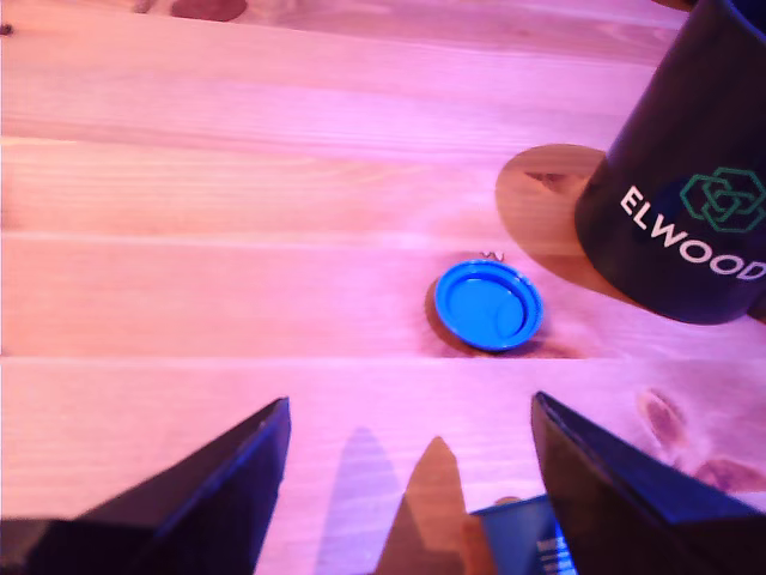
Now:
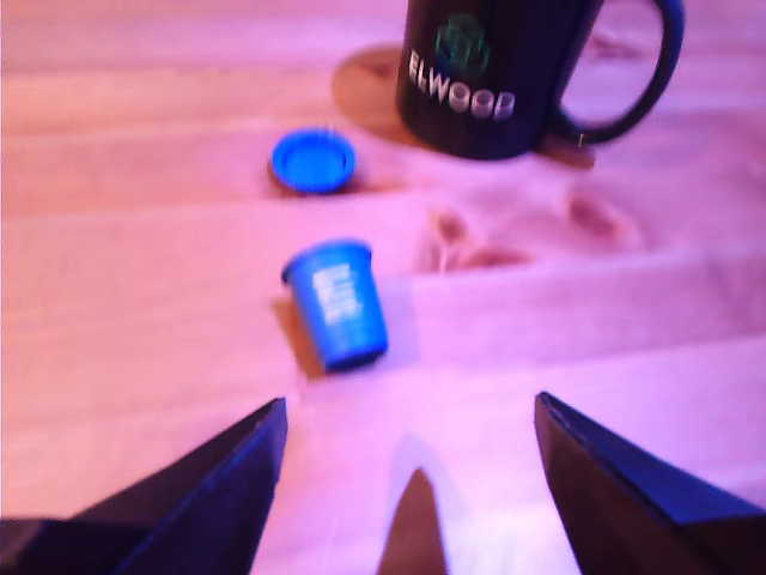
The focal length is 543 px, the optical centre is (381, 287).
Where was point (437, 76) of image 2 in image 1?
[667, 226]
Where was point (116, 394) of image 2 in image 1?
out of view
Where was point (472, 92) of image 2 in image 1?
[713, 255]
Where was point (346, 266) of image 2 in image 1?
hidden
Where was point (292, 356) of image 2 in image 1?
out of view
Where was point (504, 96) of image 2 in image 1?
[756, 265]
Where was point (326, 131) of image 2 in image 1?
[498, 265]
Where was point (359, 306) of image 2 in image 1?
out of view
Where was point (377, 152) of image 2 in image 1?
[558, 297]
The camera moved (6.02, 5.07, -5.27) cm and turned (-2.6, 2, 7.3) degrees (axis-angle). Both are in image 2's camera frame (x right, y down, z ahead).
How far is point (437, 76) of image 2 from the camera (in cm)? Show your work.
Match in image 1: (667, 226)
Lens distortion: small
With the camera's turn undone = (667, 226) rotated by (2.6, -2, -7.3) degrees = (634, 168)
Parallax in x = 634 - 437 = 197 px
Pixels from centre = 634 - 381 = 253 px
Depth = (focal length × move right - pixels from centre × move ahead) / parallax = (543 × 6.02 - 253 × (-5.27)) / 197 = (3268.86 - (-1333.31)) / 197 = 4602.17 / 197 = 23.4 cm
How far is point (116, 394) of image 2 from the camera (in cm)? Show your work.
Match in image 1: out of view, so can't triangulate
Depth ≈ 18.1 cm
